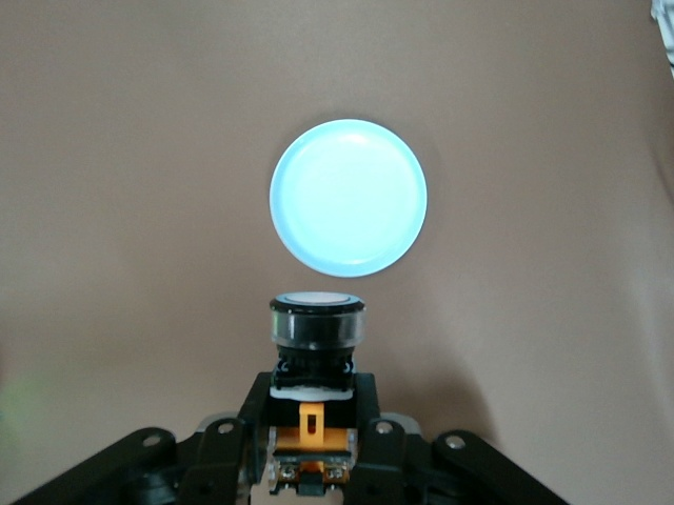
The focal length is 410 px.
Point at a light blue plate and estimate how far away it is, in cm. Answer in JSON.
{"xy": [348, 194], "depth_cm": 49.7}
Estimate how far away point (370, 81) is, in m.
0.472
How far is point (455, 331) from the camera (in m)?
0.537
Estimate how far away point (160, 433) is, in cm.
11.3
